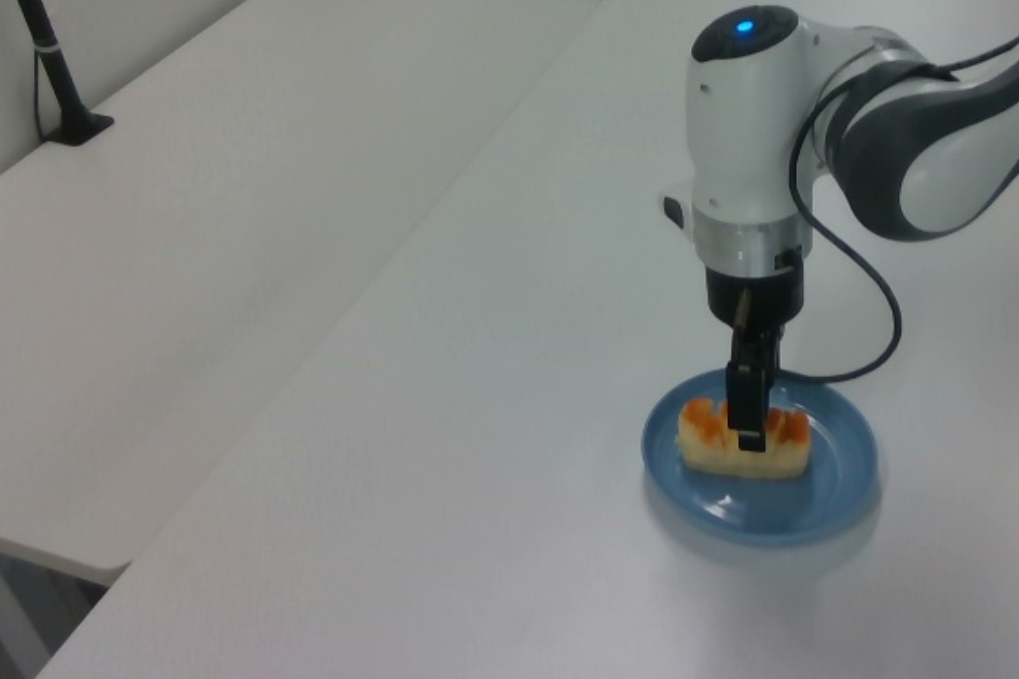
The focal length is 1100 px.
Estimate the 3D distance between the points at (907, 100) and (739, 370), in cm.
24.2
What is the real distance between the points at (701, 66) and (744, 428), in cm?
28.4
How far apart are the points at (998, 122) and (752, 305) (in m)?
0.228
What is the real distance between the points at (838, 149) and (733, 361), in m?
0.216
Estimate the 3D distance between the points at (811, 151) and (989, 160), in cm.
13.4
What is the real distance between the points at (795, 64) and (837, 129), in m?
0.050
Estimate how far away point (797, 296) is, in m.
0.824
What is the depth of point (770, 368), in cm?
85.1
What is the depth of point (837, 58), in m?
0.735
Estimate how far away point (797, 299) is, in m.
0.826
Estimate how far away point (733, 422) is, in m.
0.835
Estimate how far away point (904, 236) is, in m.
0.700
